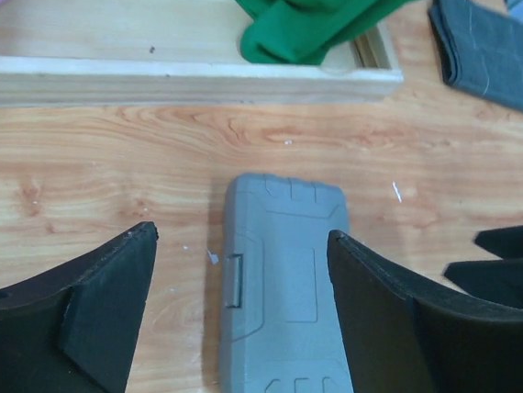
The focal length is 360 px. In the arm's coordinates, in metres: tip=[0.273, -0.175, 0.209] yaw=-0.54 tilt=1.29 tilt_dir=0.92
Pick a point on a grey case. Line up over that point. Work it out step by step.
Grey case: at (283, 358)
Spot straight below the gripper: (165, 289)
Gap right in the image ≈ 0.092 m
Gap up in the image ≈ -0.053 m
Image right, in the arm's axes = (cos(yaw), sin(yaw)) = (cos(-0.54), sin(-0.54)) = (0.858, -0.514)
Image up, in the arm's axes = (-sin(yaw), cos(yaw)) = (0.514, 0.858)
Move = gap right * image right + gap up * image up = 0.092 * (0.858, -0.514) + (-0.053) * (0.514, 0.858) = (0.052, -0.093) m
Target = tip + move = (0.273, -0.175) + (0.052, -0.093) = (0.325, -0.268) m
Distance to move = sqrt(0.052^2 + (-0.093)^2) = 0.107 m
Already lined up (within 0.02 m)? 0.107 >= 0.02, so no
